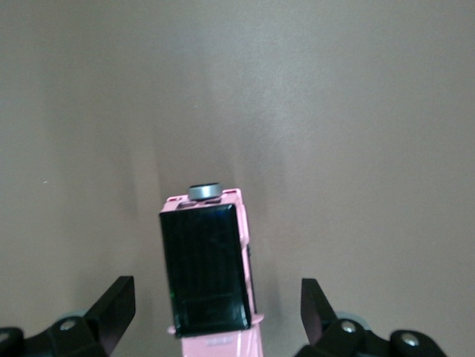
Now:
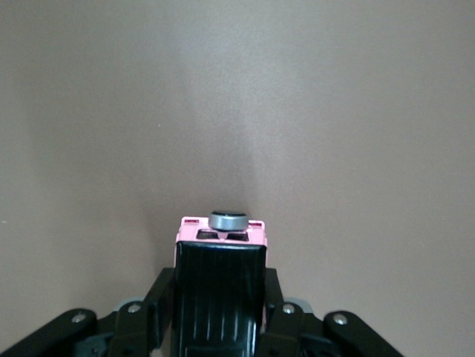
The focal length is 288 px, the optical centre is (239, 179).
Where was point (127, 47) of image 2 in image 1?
[172, 29]
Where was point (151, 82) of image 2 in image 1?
[192, 65]
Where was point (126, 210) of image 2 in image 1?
[158, 183]
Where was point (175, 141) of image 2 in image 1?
[209, 122]
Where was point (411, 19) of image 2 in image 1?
[447, 25]
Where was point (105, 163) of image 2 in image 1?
[143, 136]
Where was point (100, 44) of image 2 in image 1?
[148, 25]
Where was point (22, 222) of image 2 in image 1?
[62, 184]
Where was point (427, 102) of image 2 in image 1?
[454, 107]
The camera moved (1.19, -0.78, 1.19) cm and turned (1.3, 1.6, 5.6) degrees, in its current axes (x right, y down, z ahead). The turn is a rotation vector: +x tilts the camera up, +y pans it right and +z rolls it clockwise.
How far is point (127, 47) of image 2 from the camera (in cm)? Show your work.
In image 1: (172, 29)
Lens distortion: small
With the camera's turn undone = (172, 29) rotated by (-1.3, -1.6, -5.6) degrees = (150, 44)
Disparity in x = 150 - 127 = 23 px
Pixels from centre = 150 - 239 = -89 px
Depth = (focal length * move right - pixels from centre * move ahead) / disparity = (288 * 1.19 - (-89) * 1.19) / 23 = (342.72 - (-105.91)) / 23 = 448.63 / 23 = 19.5 cm
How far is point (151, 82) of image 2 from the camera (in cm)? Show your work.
In image 1: (192, 65)
Lens distortion: small
With the camera's turn undone = (192, 65) rotated by (-1.3, -1.6, -5.6) degrees = (174, 77)
Disparity in x = 174 - 151 = 23 px
Pixels from centre = 174 - 239 = -65 px
Depth = (focal length * move right - pixels from centre * move ahead) / disparity = (288 * 1.19 - (-65) * 1.19) / 23 = (342.72 - (-77.35)) / 23 = 420.07 / 23 = 18.3 cm
